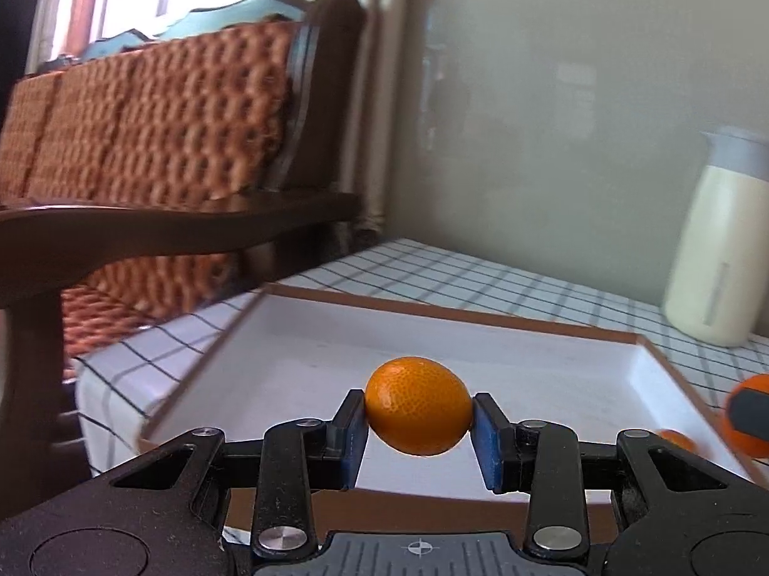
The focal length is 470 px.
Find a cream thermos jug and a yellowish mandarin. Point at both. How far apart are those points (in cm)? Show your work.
Cream thermos jug: at (721, 272), depth ~ 48.0 cm
Yellowish mandarin: at (419, 407), depth ~ 13.1 cm
Offset across the image ~ 36.7 cm
Depth offset = 48.0 - 13.1 = 34.9 cm
Straight-line distance = sqrt(offset across the image**2 + depth offset**2) = sqrt(36.7**2 + 34.9**2) = 50.6 cm
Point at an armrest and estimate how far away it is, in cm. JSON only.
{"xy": [29, 238], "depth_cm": 27.2}
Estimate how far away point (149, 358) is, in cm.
32.0
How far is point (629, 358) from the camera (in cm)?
38.1
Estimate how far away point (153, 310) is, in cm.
72.4
